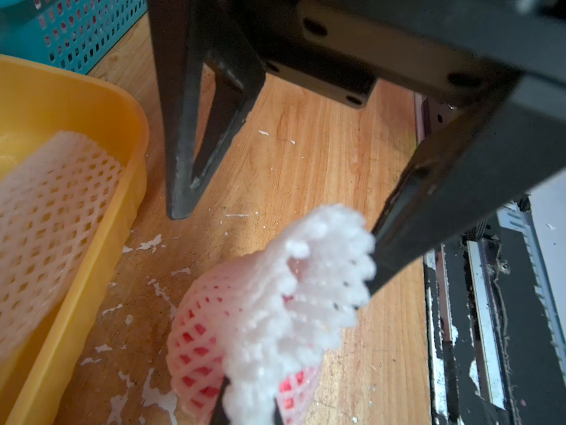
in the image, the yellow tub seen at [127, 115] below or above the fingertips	above
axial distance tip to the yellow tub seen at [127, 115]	15.6 centimetres
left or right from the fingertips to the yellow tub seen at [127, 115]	left
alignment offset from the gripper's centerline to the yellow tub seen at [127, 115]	left 9.2 centimetres, up 6.9 centimetres
